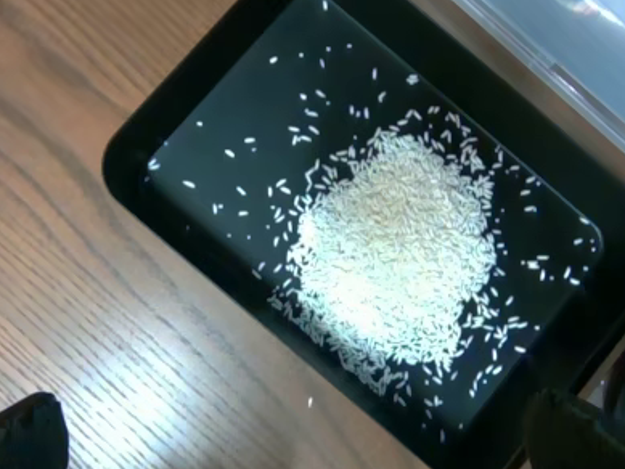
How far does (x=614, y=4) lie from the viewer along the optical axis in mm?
267

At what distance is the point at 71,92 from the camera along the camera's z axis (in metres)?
0.306

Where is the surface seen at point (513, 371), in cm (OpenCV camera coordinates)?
(11.9, 8.2, 31.5)

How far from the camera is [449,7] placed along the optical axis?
0.330m

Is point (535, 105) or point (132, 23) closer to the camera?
point (132, 23)

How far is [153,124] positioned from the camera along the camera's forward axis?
28.8cm

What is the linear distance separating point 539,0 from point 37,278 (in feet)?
1.091

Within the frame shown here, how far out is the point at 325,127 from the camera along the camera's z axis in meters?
0.316

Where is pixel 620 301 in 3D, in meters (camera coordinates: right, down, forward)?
(0.178, 0.039, 0.306)

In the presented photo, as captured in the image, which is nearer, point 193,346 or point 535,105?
point 193,346

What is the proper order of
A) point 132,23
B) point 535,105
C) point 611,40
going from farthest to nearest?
point 535,105 → point 132,23 → point 611,40

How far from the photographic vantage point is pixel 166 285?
30.5 centimetres

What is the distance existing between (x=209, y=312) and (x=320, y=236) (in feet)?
0.259

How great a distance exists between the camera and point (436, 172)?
1.048 ft

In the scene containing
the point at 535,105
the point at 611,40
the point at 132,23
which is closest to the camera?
the point at 611,40

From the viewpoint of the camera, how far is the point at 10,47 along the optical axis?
305 mm

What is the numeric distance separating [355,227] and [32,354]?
0.666 feet

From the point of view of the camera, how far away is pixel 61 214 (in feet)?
0.990

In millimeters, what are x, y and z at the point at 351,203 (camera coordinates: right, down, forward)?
(23, -19, 314)

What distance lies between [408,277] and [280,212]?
8.5cm

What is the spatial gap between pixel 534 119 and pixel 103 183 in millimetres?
255

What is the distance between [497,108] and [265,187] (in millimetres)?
145
